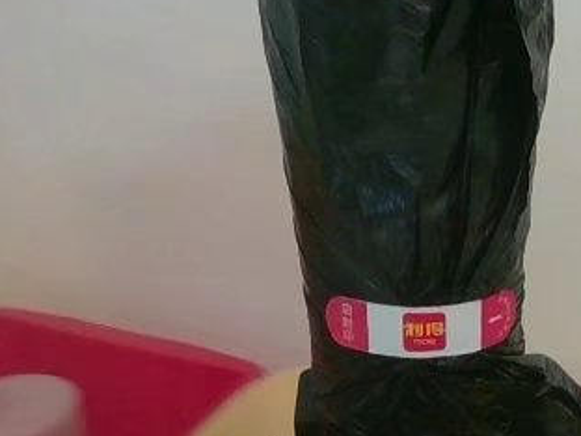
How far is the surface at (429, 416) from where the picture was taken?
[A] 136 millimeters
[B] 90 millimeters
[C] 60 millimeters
[A] 136 millimeters
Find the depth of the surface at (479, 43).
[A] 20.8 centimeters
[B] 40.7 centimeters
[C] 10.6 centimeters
[C] 10.6 centimeters
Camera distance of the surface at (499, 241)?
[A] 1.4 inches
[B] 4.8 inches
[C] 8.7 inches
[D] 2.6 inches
[B] 4.8 inches
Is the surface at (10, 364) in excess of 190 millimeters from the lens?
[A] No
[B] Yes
[B] Yes
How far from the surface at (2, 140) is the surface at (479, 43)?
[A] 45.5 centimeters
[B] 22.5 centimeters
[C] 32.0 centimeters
[A] 45.5 centimeters
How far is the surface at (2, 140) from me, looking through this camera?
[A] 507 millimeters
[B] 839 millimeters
[A] 507 millimeters
